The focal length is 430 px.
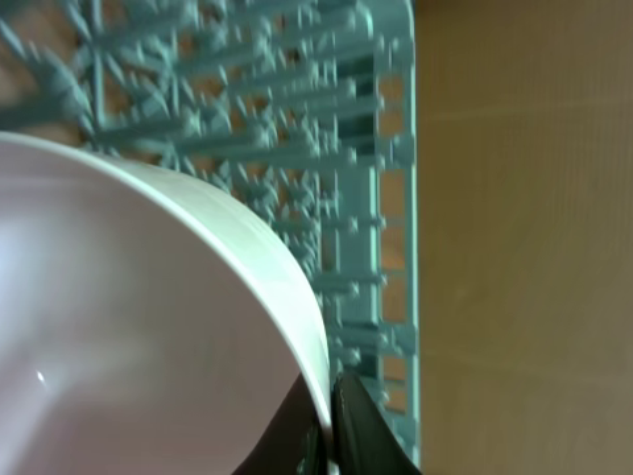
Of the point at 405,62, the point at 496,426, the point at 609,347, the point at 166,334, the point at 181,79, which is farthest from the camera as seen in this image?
the point at 496,426

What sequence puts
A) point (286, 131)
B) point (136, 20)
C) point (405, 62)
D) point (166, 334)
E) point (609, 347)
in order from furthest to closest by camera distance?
point (609, 347)
point (405, 62)
point (286, 131)
point (136, 20)
point (166, 334)

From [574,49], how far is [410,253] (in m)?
0.383

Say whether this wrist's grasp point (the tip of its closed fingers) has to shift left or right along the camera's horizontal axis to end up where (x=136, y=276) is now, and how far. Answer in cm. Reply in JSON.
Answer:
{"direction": "left", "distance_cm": 5.7}

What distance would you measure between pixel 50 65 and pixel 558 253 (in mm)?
590

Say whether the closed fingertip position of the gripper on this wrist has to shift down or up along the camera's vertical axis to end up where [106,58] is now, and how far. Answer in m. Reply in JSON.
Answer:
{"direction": "up", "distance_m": 0.134}

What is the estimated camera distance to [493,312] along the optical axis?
615 mm

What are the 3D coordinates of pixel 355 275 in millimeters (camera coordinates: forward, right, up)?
(440, 40, -39)

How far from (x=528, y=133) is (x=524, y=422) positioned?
16.06 inches

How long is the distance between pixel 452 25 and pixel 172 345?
0.649 m

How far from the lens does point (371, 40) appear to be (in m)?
0.421

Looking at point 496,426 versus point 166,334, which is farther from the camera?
point 496,426

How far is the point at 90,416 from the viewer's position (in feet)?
0.439

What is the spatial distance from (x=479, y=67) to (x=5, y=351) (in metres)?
0.647

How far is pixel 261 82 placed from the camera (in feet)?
1.127

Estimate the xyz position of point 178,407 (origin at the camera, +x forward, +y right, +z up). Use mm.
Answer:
(138, -44, -54)

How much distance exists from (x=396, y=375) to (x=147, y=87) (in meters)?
0.339

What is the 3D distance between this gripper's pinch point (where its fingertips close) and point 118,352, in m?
0.080

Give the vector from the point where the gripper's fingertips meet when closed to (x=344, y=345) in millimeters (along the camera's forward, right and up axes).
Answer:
(354, 28, -78)

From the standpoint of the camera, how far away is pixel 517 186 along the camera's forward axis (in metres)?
0.591

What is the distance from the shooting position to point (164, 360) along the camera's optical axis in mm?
140

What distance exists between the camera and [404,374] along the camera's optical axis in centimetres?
42.6

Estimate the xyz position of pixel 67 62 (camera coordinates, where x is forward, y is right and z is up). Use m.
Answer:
(0.228, -0.132, 0.093)

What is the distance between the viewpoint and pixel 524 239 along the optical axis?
589 millimetres

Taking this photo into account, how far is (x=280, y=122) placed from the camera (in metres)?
0.373

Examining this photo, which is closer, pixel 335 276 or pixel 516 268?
pixel 335 276

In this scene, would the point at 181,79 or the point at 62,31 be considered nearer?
the point at 62,31
